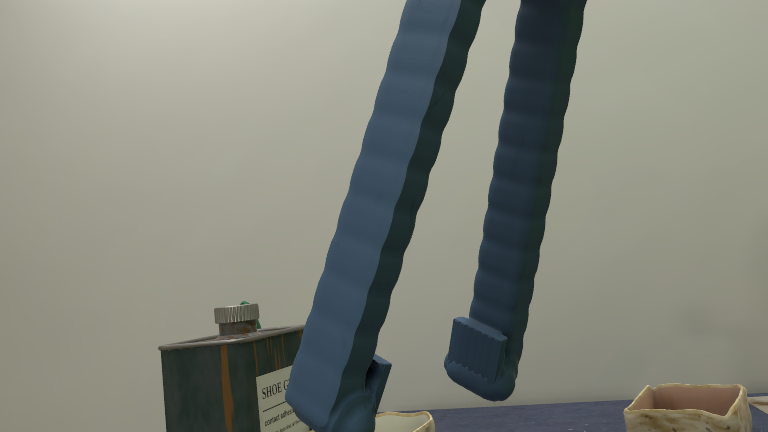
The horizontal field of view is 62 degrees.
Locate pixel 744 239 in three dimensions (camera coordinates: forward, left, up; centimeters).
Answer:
(92.3, -51.9, -3.4)

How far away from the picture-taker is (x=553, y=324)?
3.267ft

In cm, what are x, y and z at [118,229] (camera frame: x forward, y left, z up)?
(126.4, 52.4, -2.7)

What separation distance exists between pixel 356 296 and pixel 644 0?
88.9cm

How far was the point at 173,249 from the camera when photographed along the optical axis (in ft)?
4.006

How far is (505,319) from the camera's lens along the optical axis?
0.394m

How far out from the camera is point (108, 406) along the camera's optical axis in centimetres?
124.1

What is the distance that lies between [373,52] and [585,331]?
1.917 ft

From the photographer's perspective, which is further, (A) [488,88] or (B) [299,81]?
(B) [299,81]

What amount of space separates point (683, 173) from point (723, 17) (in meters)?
0.239

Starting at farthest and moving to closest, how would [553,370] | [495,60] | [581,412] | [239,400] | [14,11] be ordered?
[14,11] > [495,60] > [553,370] > [581,412] > [239,400]

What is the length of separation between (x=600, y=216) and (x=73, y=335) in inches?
40.35

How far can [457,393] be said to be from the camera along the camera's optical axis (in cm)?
103.4

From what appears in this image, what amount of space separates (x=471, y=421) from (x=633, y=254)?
34.9 cm

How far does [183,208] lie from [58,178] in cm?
31.1

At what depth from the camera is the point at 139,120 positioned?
1.267 m

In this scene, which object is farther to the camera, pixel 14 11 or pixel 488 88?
pixel 14 11

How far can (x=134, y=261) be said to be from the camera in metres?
1.247

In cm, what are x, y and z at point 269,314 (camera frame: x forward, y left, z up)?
(114.8, 20.5, -17.6)

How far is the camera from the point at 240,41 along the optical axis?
120.8 cm

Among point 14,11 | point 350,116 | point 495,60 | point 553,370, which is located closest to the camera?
point 553,370

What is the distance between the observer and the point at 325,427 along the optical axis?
296 mm

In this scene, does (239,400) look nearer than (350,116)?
Yes
